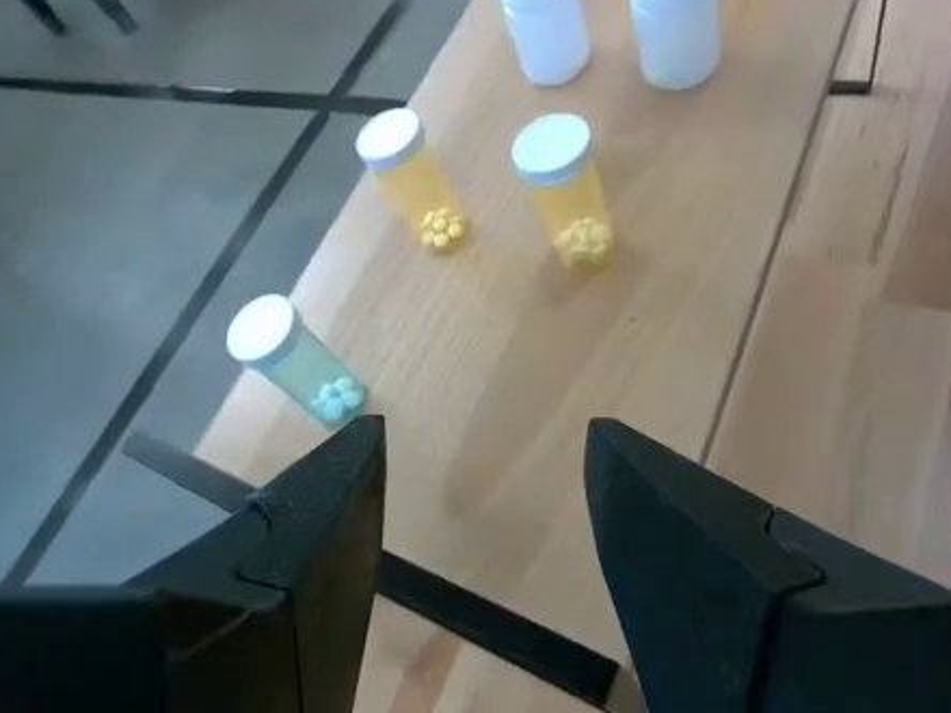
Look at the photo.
> What would you say the width of the white cap at (552, 143) is?
1 in
> Depth reading at the yellow medicine bottle at (394, 152)?
10 in
> The yellow medicine bottle at (394, 152) — how wide is it in reality?
1 in
